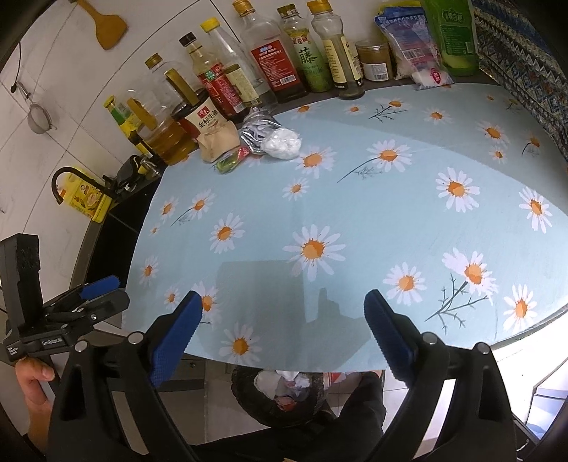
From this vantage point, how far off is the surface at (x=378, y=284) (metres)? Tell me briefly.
The surface at (x=378, y=284) sits 0.186 metres from the camera.
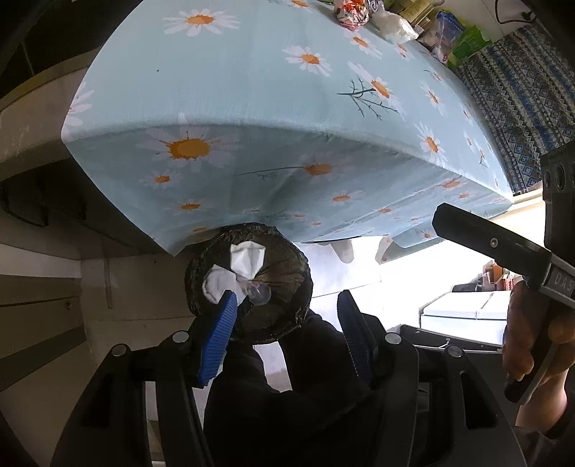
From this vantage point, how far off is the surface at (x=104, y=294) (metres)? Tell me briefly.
The surface at (x=104, y=294) sits 0.676 metres from the camera.
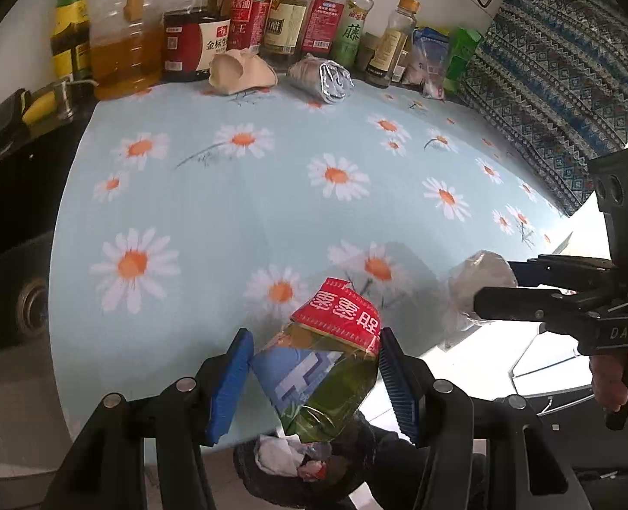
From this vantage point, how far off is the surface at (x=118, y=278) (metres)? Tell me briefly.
The surface at (x=118, y=278) sits 0.140 metres from the camera.
